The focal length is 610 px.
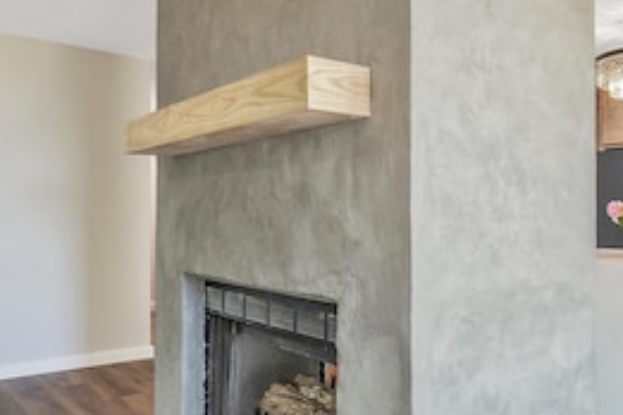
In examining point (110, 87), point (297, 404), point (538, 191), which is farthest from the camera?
point (110, 87)

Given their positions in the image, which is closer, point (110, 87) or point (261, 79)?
point (261, 79)

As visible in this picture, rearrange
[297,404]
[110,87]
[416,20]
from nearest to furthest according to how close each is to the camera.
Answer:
[416,20]
[297,404]
[110,87]

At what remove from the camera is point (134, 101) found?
498cm

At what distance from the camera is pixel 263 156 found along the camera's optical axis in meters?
2.10

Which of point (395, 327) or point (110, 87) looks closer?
point (395, 327)

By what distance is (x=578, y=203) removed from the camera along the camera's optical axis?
6.62 feet

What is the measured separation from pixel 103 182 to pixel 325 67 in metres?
3.69

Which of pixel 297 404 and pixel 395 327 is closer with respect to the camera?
pixel 395 327

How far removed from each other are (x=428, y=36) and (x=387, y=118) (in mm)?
227

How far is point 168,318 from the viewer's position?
278 centimetres

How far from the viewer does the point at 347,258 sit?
5.67ft

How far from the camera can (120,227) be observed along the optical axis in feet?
16.2

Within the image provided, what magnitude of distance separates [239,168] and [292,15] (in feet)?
1.88

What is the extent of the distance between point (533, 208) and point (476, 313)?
0.40 m

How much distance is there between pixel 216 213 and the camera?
2.40 m

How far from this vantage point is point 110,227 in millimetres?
4882

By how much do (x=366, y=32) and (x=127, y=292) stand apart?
12.6ft

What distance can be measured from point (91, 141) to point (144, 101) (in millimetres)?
561

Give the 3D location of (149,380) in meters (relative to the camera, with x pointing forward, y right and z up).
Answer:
(4.32, -1.17, -1.24)

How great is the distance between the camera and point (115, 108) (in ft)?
16.0

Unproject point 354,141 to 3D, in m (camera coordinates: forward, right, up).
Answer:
(1.71, 0.12, 0.18)

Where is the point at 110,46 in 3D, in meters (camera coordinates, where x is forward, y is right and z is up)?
(4.69, -1.54, 1.22)
